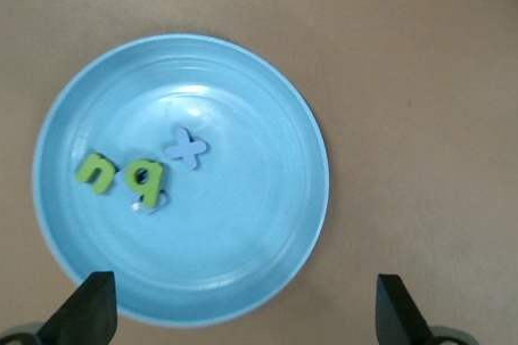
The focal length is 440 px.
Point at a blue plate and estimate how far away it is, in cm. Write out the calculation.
Pixel: (281, 115)
Endpoints: (59, 95), (304, 262)
Span in pixels = √((304 - 59)² + (262 - 95)²) = 297 px
True span ≈ 20.0 cm
Distance from the camera = focal length × true span / span in pixels = 440 × 20.0 / 297 = 29.6 cm
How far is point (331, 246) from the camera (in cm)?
32.8
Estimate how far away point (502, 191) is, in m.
0.33
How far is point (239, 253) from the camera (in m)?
0.32
